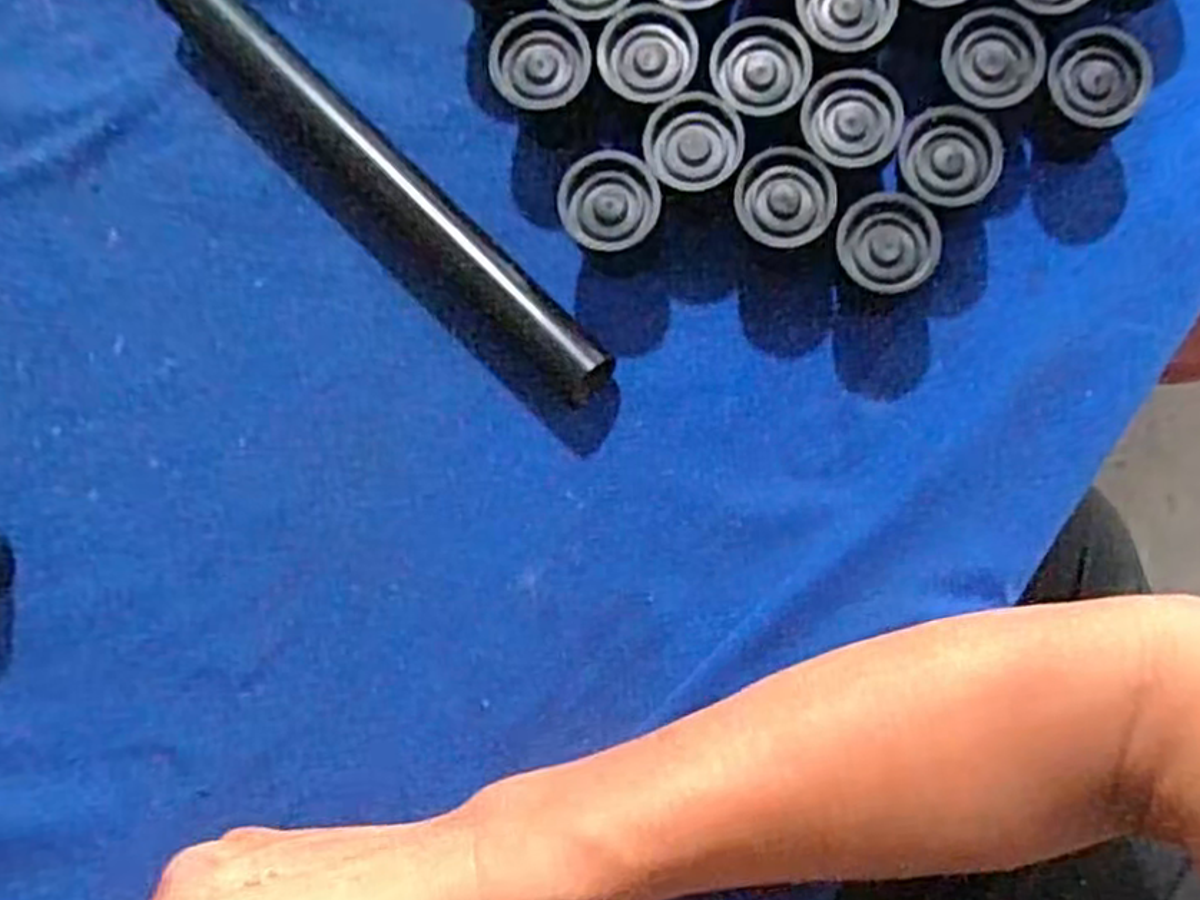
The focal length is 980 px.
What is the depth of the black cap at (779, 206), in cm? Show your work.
Edges: (732, 199), (837, 199)
True span ≈ 3.8 cm
Span in pixels = 837 - 732 = 105 px
Distance from the camera = focal length × true span / span in pixels = 980 × 3.8 / 105 = 35.5 cm
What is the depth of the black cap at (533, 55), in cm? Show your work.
Edges: (487, 61), (592, 61)
True span ≈ 3.9 cm
Span in pixels = 592 - 487 = 105 px
Distance from the camera = focal length × true span / span in pixels = 980 × 3.9 / 105 = 36.4 cm
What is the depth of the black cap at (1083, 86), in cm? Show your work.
Edges: (1083, 30), (1083, 160)
True span ≈ 4.7 cm
Span in pixels = 160 - 30 = 130 px
Distance from the camera = focal length × true span / span in pixels = 980 × 4.7 / 130 = 35.4 cm
